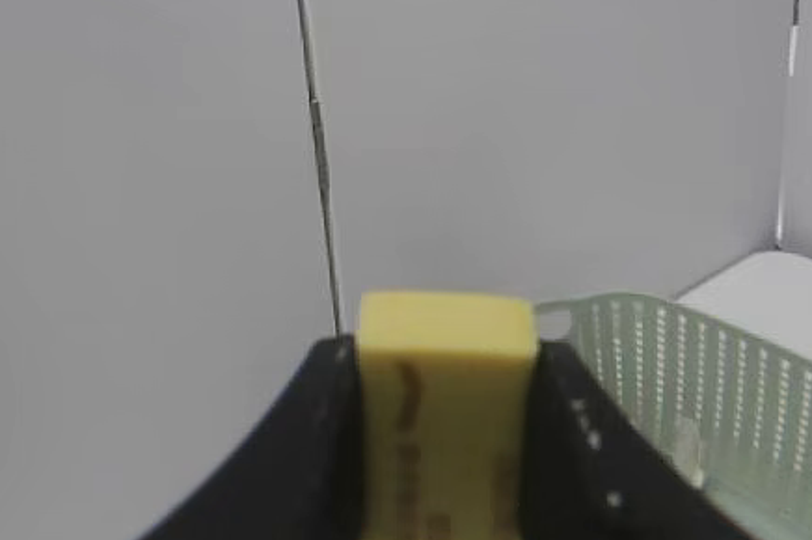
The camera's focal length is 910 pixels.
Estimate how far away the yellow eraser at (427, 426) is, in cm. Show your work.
True size ≈ 1.8 cm
Opposite edges: (365, 426), (522, 426)
Apparent size = 522 - 365 = 157 px
Distance = focal length × true size / apparent size = 910 × 1.8 / 157 = 10.4 cm
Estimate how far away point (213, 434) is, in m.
0.420
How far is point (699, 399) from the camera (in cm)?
46.5
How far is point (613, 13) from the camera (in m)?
0.515
